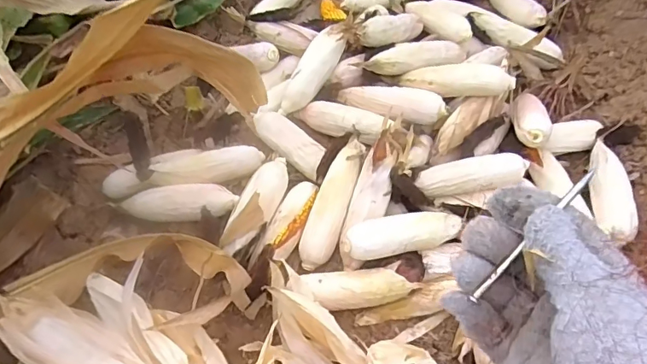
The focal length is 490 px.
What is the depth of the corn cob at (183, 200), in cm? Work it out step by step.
Opposite edges: (117, 203), (237, 202)
Actual size: about 20.6 cm
Apparent size = sqrt((237 - 117)^2 + (203 - 202)^2) = 120 px
Depth = focal length * actual size / apparent size = 490 * 20.6 / 120 = 84.1 cm
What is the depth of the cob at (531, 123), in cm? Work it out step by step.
Opposite edges: (531, 93), (531, 147)
Actual size: about 9.5 cm
Apparent size = 147 - 93 = 54 px
Depth = focal length * actual size / apparent size = 490 * 9.5 / 54 = 86.2 cm
